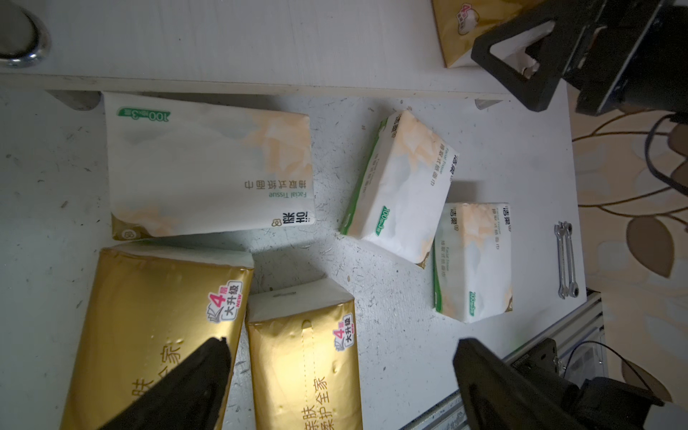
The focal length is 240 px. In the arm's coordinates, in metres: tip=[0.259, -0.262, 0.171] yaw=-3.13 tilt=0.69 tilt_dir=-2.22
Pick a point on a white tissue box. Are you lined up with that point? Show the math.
White tissue box: at (211, 167)
Where the gripper would land if lowered straight down: (271, 278)
Offset right in the picture ≈ -0.051 m
Offset up in the picture ≈ 0.086 m
Picture right, in the arm's axes = (cos(yaw), sin(yaw)) = (cos(-3.13), sin(-3.13)) = (-1.000, -0.012)
Picture up, in the arm's axes = (-sin(yaw), cos(yaw)) = (0.012, -1.000)
Move = offset right × picture right + offset up × picture up = -0.051 × (-1.000, -0.012) + 0.086 × (0.012, -1.000) = (0.052, -0.085) m
New position = tip + move = (0.259, -0.262) + (0.052, -0.085) = (0.311, -0.347) m
Distance to move = √(0.052² + (-0.085)²) = 0.100 m
Lined up (within 0.02 m)? 0.100 ≥ 0.02, so no
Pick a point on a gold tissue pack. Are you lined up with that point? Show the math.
Gold tissue pack: at (299, 320)
Where the gripper would land if lowered straight down: (271, 278)
Offset right in the picture ≈ 0.009 m
Offset up in the picture ≈ -0.018 m
Picture right, in the arm's axes = (cos(yaw), sin(yaw)) = (cos(-3.13), sin(-3.13)) = (-1.000, -0.012)
Picture up, in the arm's axes = (-sin(yaw), cos(yaw)) = (0.012, -1.000)
Move = offset right × picture right + offset up × picture up = 0.009 × (-1.000, -0.012) + (-0.018) × (0.012, -1.000) = (-0.009, 0.018) m
New position = tip + move = (0.259, -0.262) + (-0.009, 0.018) = (0.250, -0.244) m
Distance to move = √((-0.009)² + 0.018²) = 0.02012 m
Lined up (within 0.02 m)? 0.02012 ≥ 0.02, so no
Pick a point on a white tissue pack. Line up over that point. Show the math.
White tissue pack: at (402, 189)
Where the gripper would land if lowered straight down: (271, 278)
Offset right in the picture ≈ 0.113 m
Offset up in the picture ≈ 0.081 m
Picture right, in the arm's axes = (cos(yaw), sin(yaw)) = (cos(-3.13), sin(-3.13)) = (-1.000, -0.012)
Picture up, in the arm's axes = (-sin(yaw), cos(yaw)) = (0.012, -1.000)
Move = offset right × picture right + offset up × picture up = 0.113 × (-1.000, -0.012) + 0.081 × (0.012, -1.000) = (-0.112, -0.082) m
New position = tip + move = (0.259, -0.262) + (-0.112, -0.082) = (0.147, -0.344) m
Distance to move = √((-0.112)² + (-0.082)²) = 0.139 m
Lined up before the move (within 0.02 m)? 0.139 ≥ 0.02, so no
